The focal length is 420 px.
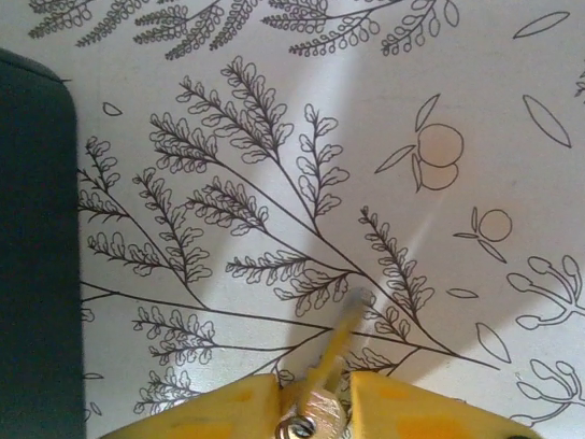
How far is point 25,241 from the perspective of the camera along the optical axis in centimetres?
7.9

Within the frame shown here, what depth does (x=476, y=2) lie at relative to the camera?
0.268 feet

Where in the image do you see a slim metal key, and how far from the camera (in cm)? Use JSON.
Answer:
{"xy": [340, 343], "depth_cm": 9.1}

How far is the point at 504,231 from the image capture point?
0.282 ft

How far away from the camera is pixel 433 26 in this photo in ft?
0.272

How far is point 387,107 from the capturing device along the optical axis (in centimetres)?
8.5

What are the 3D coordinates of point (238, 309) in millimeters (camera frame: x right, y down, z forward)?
(-12, 20, 93)

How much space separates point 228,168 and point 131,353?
0.157ft

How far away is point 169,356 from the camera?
0.095 m

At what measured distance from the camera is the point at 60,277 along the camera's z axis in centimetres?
8.9

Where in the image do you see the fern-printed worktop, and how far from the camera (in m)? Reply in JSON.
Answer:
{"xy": [478, 105], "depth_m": 0.084}

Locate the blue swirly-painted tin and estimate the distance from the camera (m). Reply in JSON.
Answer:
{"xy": [15, 246], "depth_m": 0.077}

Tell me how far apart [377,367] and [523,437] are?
3.4cm

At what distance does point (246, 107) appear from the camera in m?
0.088

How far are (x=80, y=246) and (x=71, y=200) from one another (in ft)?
0.035

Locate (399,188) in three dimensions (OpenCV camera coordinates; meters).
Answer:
(0.022, -0.006, 0.087)

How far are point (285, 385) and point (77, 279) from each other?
2.05 inches
